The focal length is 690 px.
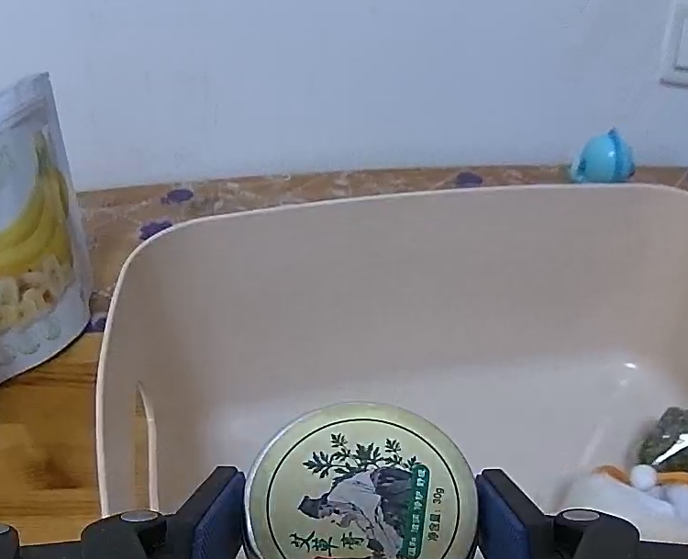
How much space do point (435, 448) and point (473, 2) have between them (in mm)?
477

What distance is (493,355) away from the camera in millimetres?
360

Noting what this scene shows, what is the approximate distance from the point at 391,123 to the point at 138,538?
0.513m

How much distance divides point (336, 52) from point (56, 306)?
0.297 metres

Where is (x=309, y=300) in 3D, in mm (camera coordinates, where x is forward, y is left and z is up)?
(318, 16, -10)

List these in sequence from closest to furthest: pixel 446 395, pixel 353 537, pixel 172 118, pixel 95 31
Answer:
pixel 353 537 < pixel 446 395 < pixel 95 31 < pixel 172 118

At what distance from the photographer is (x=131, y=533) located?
95 millimetres

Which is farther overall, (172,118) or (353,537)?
(172,118)

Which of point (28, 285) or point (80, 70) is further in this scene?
point (80, 70)

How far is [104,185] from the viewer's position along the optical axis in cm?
55.8

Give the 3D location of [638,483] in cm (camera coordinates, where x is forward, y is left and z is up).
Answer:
(25.9, -12.3, -8.4)

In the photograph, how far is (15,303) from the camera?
35.4 cm

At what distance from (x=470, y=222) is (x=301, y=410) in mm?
126

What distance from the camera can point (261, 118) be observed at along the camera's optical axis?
552 mm

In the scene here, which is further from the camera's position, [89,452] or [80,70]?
[80,70]

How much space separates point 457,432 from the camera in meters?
0.336

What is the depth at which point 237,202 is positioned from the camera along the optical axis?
1.760 feet

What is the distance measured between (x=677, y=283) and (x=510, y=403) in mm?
112

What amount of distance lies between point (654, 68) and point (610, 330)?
342 millimetres

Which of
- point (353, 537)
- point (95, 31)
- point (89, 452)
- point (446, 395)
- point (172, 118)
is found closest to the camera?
point (353, 537)

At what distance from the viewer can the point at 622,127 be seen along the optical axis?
0.609 m

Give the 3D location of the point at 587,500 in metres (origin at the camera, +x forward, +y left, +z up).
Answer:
(0.256, -0.099, -0.089)

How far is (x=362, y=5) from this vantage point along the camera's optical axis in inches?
20.13
